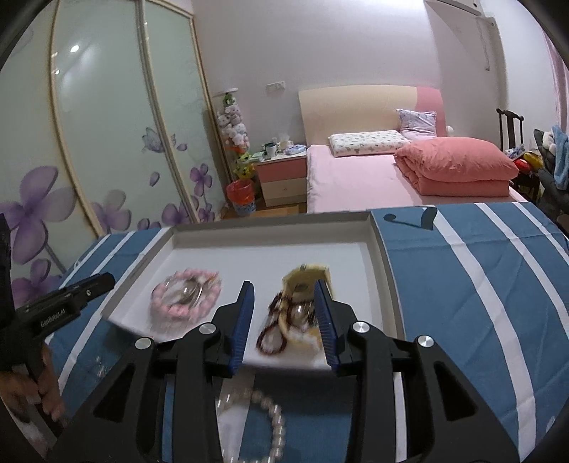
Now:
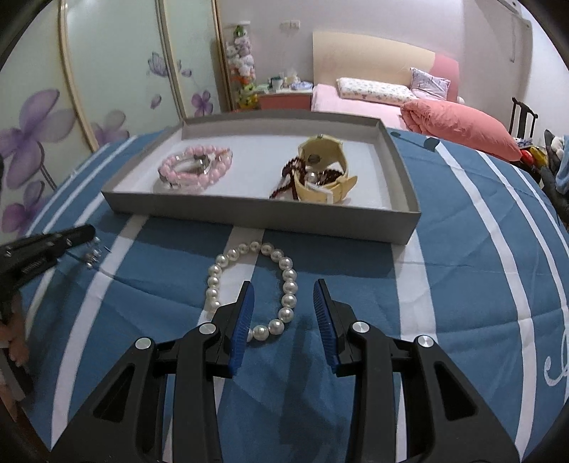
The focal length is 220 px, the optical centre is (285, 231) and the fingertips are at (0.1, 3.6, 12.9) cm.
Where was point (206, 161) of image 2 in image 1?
[196, 287]
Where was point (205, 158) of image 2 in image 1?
[195, 282]
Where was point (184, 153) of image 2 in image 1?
[174, 277]
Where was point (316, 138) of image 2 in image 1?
[300, 270]
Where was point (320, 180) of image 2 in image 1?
[308, 313]
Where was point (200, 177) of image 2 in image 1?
[190, 311]
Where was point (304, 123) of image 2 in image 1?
[293, 228]
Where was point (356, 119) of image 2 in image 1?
[345, 216]
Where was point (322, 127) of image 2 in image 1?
[311, 230]
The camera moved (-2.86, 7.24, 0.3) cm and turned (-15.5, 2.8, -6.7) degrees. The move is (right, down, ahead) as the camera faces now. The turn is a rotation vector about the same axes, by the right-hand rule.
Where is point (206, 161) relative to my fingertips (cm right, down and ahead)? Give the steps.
In image 1: (196, 287)
Lens distortion: too large to triangulate
Estimated depth ≈ 24.4 cm
Right of the camera ≈ -9.5 cm
Down from the camera ≈ -8.4 cm
From the fingertips = (right, down, depth) − fingertips = (-9.5, -8.4, 24.4) − (0.1, 3.6, 12.9) = (-9.6, -12.0, 11.5) cm
Would the fingertips close on that exact spot? no
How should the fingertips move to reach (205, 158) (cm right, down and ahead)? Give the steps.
In image 1: (195, 282)
Lens distortion: too large to triangulate
Estimated depth ≈ 24.7 cm
Right of the camera ≈ -9.8 cm
Down from the camera ≈ -8.9 cm
From the fingertips = (right, down, depth) − fingertips = (-9.8, -8.9, 24.7) − (0.1, 3.6, 12.9) = (-9.9, -12.5, 11.8) cm
Would the fingertips close on that exact spot? no
